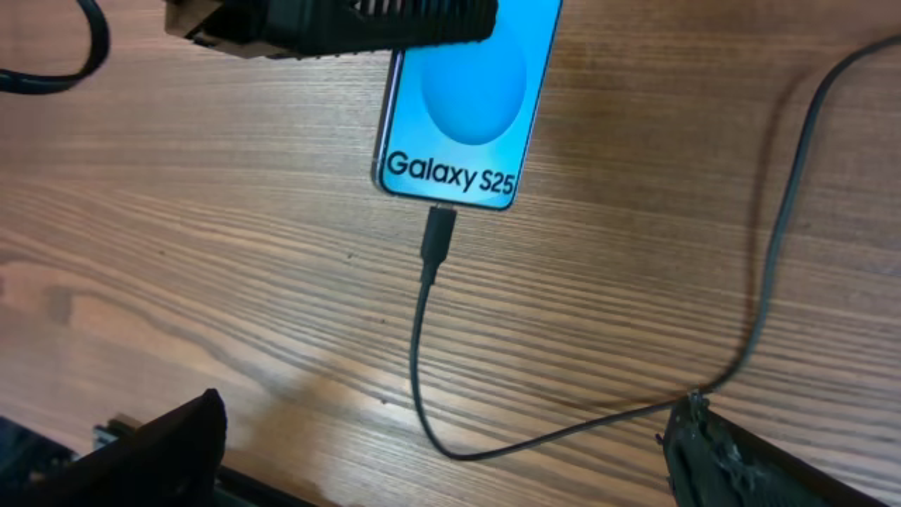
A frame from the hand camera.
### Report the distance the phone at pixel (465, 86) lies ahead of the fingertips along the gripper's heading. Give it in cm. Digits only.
12.0

